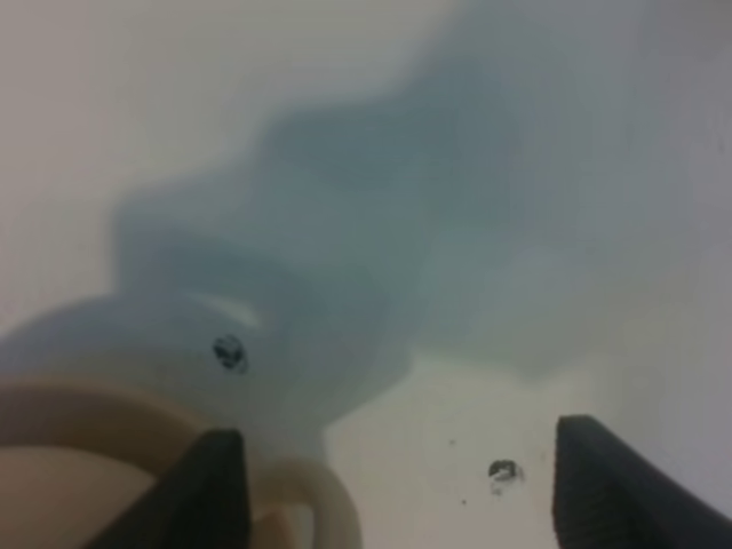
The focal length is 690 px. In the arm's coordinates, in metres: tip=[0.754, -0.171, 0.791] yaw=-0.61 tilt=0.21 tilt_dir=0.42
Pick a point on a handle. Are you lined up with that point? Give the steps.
Handle: pixel (326, 503)
Going straight down, the gripper lands at: (366, 378)
Offset right in the image ≈ -0.010 m
Offset up in the image ≈ -0.030 m
Image right, in the arm's axes = (cos(yaw), sin(yaw)) = (cos(-0.61), sin(-0.61)) = (0.820, -0.573)
Image up, in the arm's axes = (-sin(yaw), cos(yaw)) = (0.573, 0.820)
Move = offset right × image right + offset up × image up = -0.010 × (0.820, -0.573) + (-0.030) × (0.573, 0.820) = (-0.025, -0.019) m
Goal = tip + move = (0.754, -0.171) + (-0.025, -0.019) = (0.729, -0.190) m
Distance to move = √((-0.025)² + (-0.019)²) = 0.031 m
Lined up (within 0.02 m)? 0.031 ≥ 0.02, so no
